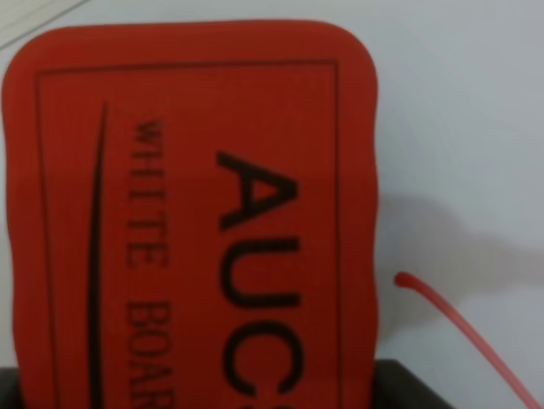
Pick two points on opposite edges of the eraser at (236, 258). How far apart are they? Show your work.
Physical size: about 5.1 cm
Edges: (12, 258), (373, 258)
Size in the image = 373 - 12 = 361 px
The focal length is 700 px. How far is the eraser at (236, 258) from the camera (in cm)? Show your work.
Depth = focal length * physical size / size in the image = 700 * 5.1 / 361 = 9.9 cm
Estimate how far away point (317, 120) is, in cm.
9.7
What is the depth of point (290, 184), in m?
0.10
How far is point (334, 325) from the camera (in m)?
0.10
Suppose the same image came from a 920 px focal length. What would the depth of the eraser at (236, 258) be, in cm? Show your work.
Depth = focal length * physical size / size in the image = 920 * 5.1 / 361 = 13.0 cm
